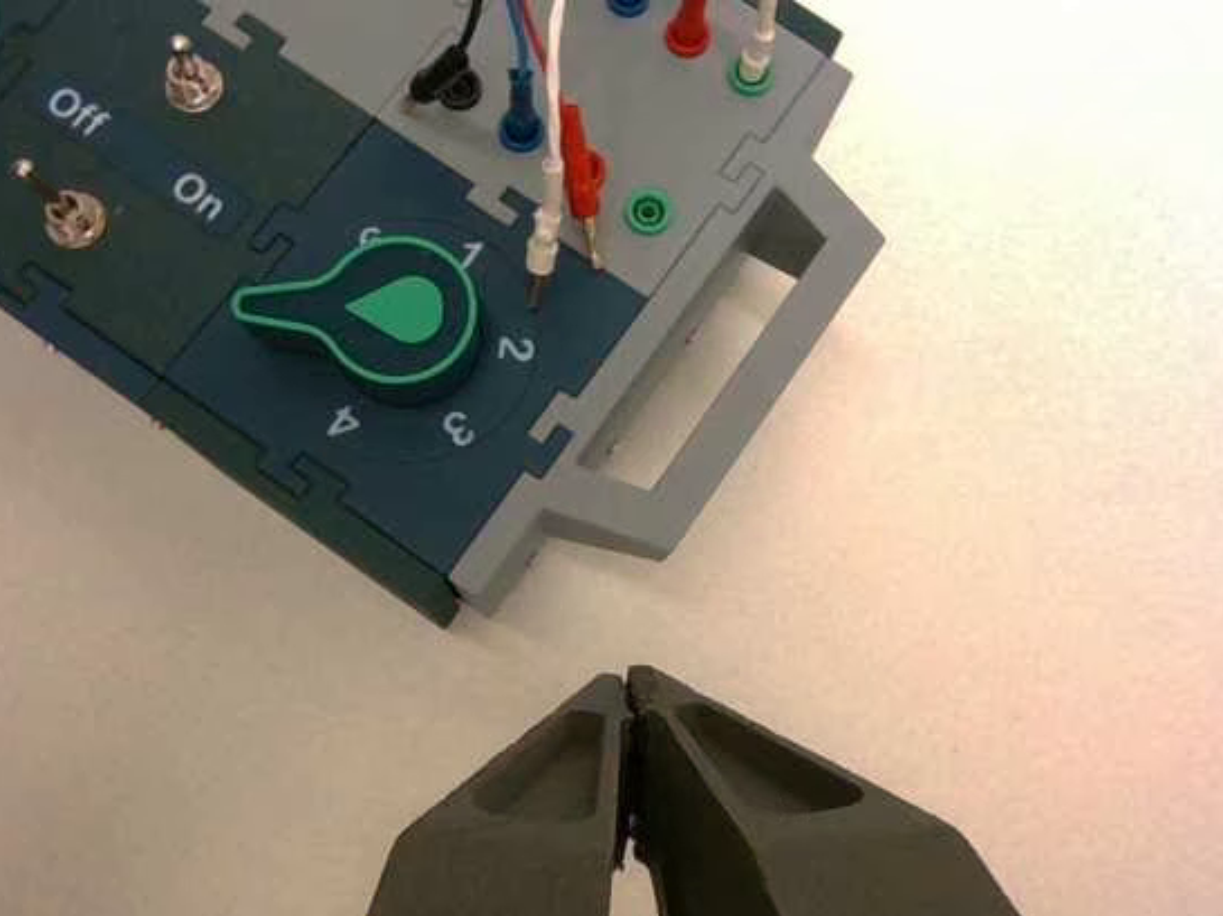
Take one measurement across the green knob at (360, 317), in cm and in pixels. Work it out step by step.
Real size ≈ 3.8 cm
Edges: (336, 362), (403, 237)
Size in pixels = √((403 − 336)² + (362 − 237)²) = 142 px
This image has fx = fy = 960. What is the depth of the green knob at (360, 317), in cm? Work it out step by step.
Depth = focal length × real size / size in pixels = 960 × 3.8 / 142 = 25.7 cm
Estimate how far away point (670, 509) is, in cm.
26.7
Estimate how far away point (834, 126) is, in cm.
38.5
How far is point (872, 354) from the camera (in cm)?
36.9
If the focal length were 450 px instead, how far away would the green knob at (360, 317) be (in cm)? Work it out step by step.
Depth = focal length × real size / size in pixels = 450 × 3.8 / 142 = 12.0 cm
